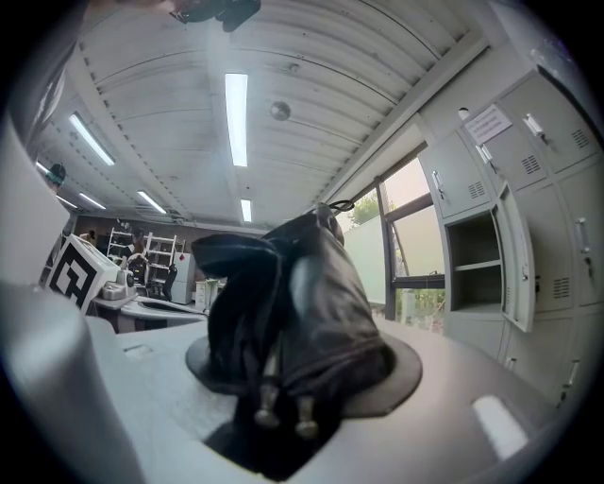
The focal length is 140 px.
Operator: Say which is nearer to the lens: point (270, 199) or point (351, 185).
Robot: point (351, 185)
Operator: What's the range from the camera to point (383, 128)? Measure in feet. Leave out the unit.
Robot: 4.3
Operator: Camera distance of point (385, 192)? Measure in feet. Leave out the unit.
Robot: 6.1
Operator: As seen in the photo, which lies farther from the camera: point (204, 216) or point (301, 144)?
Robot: point (204, 216)
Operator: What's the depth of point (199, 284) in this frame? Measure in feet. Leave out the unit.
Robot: 11.2
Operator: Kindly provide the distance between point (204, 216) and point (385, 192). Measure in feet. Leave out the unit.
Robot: 15.8
